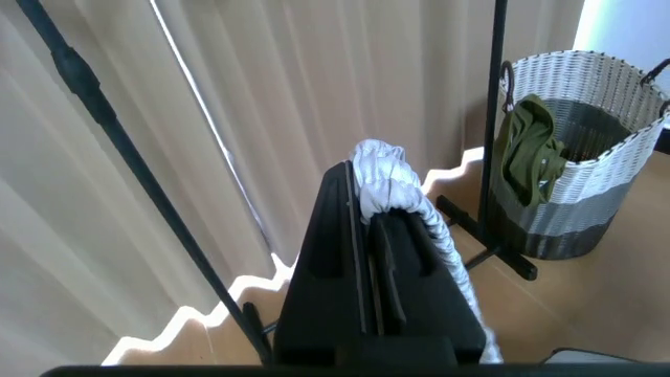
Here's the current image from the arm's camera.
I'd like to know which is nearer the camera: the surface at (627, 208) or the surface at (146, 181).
The surface at (146, 181).
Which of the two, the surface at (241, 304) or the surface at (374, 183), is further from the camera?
The surface at (241, 304).
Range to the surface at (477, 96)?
1.160 metres.
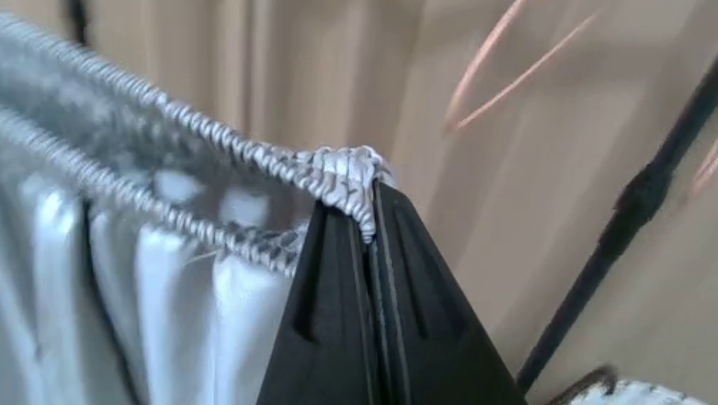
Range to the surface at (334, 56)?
0.747 metres.
